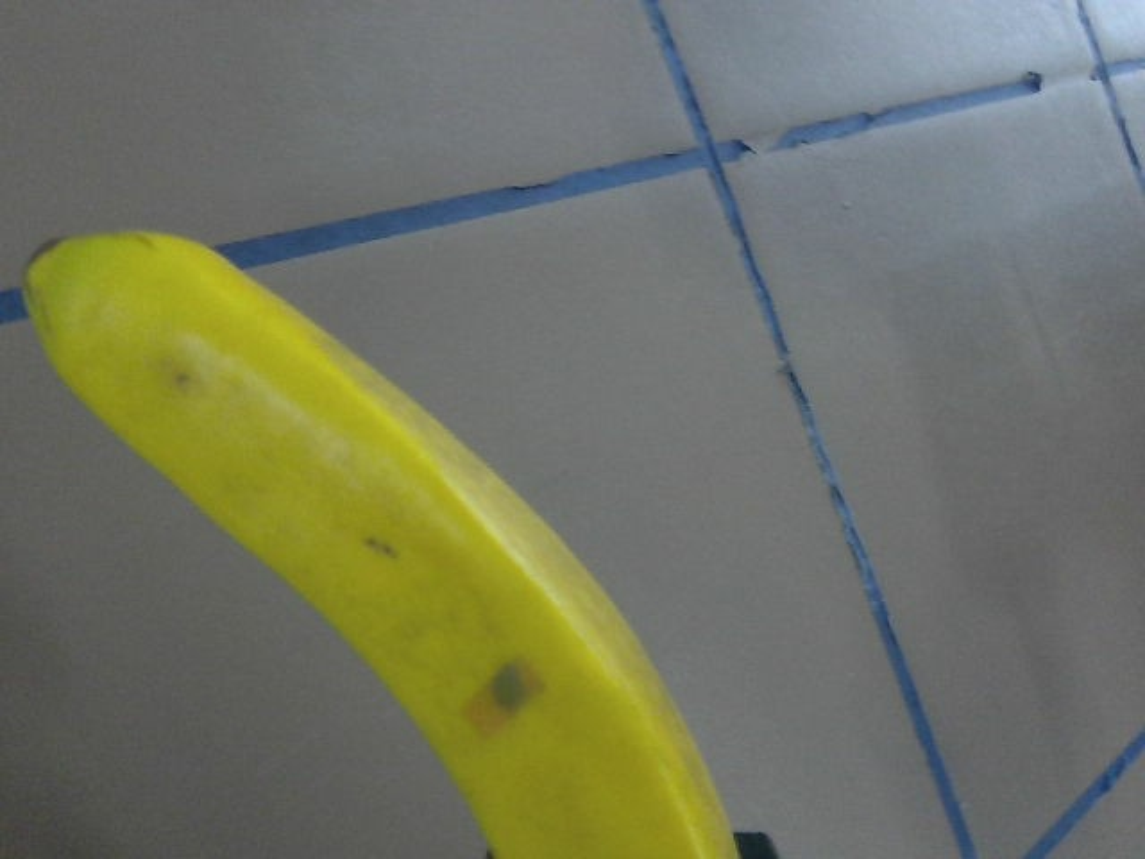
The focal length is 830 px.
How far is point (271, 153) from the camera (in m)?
0.303
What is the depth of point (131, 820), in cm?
25.5
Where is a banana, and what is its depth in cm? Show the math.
Position in the image: (523, 675)
Opposite edges: (321, 613), (484, 465)
Span in pixels = √((484 - 321)² + (613 - 465)²) = 220 px
Physical span ≈ 3.0 cm
Distance = focal length × physical span / span in pixels = 830 × 3.0 / 220 = 11.3 cm
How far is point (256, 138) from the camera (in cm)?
30.2
